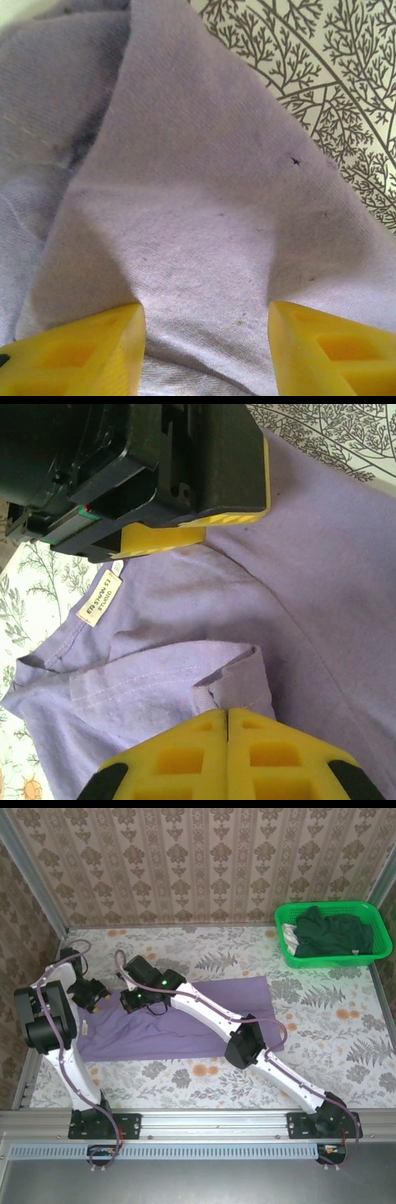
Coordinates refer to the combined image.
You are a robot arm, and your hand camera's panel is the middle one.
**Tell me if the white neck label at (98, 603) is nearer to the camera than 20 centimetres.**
No.

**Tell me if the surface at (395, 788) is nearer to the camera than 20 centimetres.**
Yes.

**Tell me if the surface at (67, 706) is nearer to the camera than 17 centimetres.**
No.

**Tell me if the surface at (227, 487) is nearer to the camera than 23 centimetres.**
Yes.

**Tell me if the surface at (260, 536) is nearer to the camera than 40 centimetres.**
Yes.

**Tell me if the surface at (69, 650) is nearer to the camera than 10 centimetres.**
No.

